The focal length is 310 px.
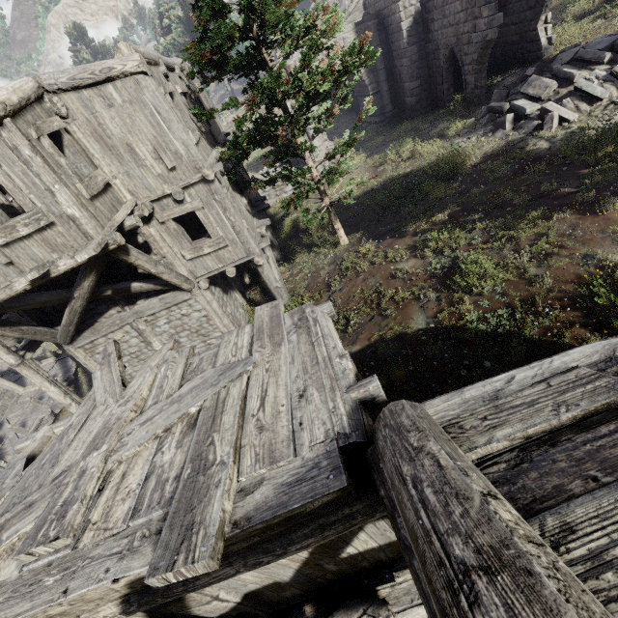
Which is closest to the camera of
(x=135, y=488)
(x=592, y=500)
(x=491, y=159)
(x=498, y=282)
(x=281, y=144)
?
(x=592, y=500)

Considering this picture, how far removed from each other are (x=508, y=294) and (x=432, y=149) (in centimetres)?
1108

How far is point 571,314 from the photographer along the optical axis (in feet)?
20.5

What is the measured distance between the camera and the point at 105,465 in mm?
3143

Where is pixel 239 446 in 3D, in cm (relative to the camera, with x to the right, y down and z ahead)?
(-61, 122, 274)

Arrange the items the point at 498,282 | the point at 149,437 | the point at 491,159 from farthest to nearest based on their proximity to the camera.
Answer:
1. the point at 491,159
2. the point at 498,282
3. the point at 149,437

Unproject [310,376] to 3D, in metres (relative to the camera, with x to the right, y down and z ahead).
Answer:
(0.01, 0.69, 3.20)

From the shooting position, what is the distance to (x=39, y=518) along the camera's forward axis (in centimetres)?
283

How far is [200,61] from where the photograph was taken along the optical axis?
26.1 feet

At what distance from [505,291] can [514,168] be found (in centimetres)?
580

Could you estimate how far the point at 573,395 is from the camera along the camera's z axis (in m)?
1.91

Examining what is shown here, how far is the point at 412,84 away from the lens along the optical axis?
1872 cm

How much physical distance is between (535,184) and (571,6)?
1571 centimetres

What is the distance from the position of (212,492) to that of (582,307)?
751 cm

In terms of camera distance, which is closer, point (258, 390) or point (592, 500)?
point (592, 500)

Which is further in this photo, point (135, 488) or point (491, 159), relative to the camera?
point (491, 159)

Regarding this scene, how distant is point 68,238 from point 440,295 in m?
8.98

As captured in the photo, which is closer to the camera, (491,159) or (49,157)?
(49,157)

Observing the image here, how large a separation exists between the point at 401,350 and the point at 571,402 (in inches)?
233

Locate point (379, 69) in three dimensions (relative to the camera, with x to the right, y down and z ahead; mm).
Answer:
(4597, -15543, 20016)

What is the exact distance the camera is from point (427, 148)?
15102 millimetres

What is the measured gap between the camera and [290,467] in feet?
7.83

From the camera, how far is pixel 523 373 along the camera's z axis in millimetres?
2273
